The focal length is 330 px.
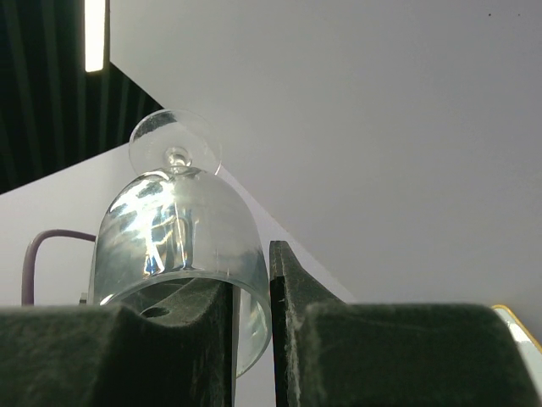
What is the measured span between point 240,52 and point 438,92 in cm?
38.6

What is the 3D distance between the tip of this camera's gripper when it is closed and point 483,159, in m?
0.478

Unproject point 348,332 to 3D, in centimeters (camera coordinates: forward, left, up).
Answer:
(3.3, -0.8, -1.3)

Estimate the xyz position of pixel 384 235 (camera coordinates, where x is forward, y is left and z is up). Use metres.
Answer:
(0.668, -0.224, -0.060)

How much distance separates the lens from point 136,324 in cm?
3.7

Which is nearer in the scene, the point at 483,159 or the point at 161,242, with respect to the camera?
the point at 161,242

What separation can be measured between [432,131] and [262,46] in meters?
0.346

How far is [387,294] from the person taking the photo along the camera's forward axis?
0.737m

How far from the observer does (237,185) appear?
86.0 cm

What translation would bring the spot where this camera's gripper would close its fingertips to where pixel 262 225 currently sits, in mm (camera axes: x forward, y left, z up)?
(666, 19, -30)

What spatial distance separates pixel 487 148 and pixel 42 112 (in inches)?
81.06

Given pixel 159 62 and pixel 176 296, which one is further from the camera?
pixel 159 62

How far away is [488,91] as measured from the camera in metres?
0.449

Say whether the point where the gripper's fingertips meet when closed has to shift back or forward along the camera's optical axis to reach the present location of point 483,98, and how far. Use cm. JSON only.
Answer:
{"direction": "forward", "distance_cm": 30.7}

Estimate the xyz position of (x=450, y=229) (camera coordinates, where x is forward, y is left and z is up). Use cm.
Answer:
(57.6, -30.9, -4.2)

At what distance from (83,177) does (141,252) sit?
68.8 centimetres

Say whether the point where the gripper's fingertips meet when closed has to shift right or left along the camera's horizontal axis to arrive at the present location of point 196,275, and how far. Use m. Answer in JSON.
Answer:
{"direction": "left", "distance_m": 0.019}

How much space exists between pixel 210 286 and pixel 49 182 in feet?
2.404

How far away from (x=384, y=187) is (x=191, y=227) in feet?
1.786

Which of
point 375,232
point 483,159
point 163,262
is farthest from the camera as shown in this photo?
point 375,232

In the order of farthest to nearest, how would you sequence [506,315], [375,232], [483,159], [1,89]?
[1,89] > [375,232] > [506,315] > [483,159]

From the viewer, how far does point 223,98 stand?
758 millimetres

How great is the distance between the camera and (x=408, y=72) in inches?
19.65

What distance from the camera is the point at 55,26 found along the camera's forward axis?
4.825 ft

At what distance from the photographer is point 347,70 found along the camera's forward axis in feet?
1.821

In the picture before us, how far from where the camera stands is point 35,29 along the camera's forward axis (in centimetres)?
146.8

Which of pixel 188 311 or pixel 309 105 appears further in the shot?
pixel 309 105
